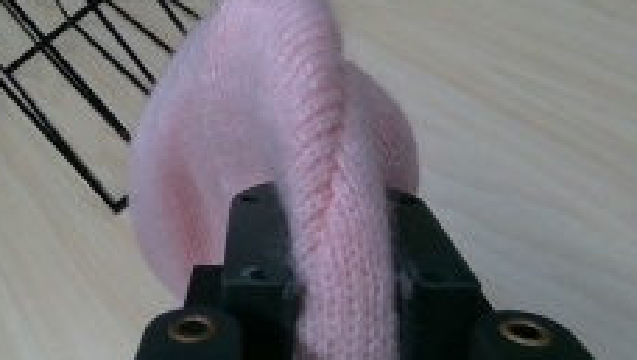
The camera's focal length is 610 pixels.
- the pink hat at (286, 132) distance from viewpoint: 92 mm.
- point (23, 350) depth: 306 mm.
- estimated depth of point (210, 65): 112 mm.
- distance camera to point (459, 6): 369 mm.
